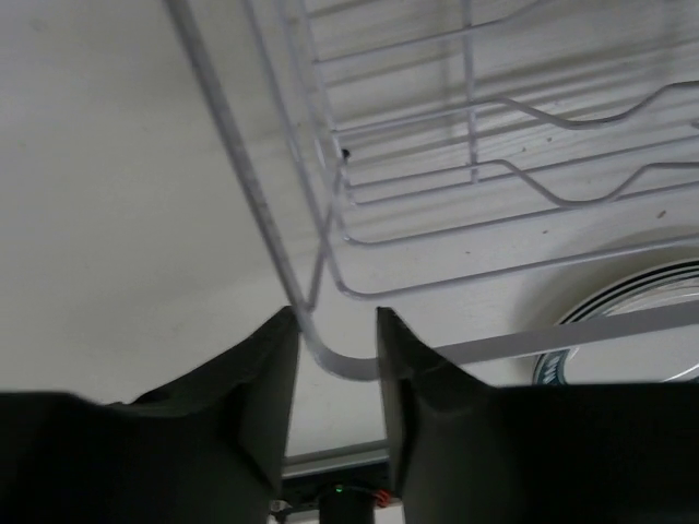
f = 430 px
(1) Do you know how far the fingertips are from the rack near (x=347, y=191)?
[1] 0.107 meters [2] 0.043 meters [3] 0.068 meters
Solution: 1
